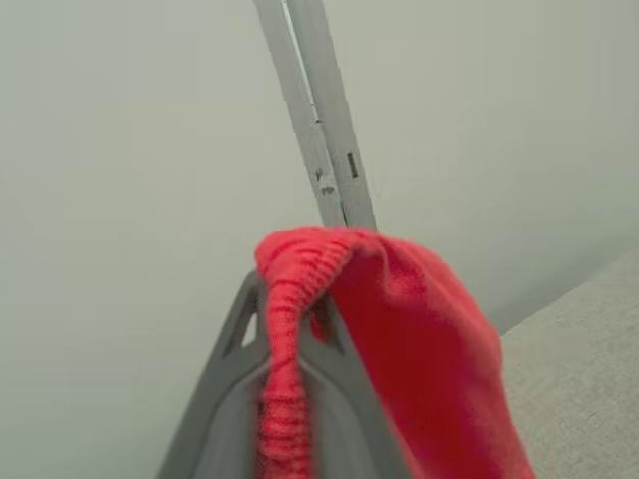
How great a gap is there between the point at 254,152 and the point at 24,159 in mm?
246

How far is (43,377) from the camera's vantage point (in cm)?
54.1

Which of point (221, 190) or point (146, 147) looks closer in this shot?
point (146, 147)

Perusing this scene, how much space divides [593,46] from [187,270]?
25.77 inches

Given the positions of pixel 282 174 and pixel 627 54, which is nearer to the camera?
pixel 282 174

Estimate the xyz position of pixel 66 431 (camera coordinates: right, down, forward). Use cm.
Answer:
(-31.3, 23.9, 57.4)

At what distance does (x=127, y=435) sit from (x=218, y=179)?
1.167ft

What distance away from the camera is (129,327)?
57.2 centimetres

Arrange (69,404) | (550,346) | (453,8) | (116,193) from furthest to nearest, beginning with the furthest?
1. (453,8)
2. (69,404)
3. (116,193)
4. (550,346)

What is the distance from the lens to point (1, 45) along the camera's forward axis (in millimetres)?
432

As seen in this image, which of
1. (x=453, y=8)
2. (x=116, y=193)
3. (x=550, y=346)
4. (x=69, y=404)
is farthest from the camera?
(x=453, y=8)

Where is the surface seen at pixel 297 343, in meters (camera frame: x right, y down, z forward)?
(-0.004, 0.017, 0.082)

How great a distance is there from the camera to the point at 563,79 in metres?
0.75

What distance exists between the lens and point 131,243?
0.54 meters

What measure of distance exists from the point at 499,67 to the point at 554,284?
1.305ft

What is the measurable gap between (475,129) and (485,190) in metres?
0.10

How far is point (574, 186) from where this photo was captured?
836 millimetres

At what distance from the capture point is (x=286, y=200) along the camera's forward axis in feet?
2.02

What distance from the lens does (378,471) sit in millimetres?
63

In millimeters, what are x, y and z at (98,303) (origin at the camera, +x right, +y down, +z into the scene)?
(-255, 74, 546)

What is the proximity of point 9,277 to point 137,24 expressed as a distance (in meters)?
0.29

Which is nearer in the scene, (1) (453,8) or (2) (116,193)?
(2) (116,193)

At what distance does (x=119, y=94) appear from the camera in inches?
19.38
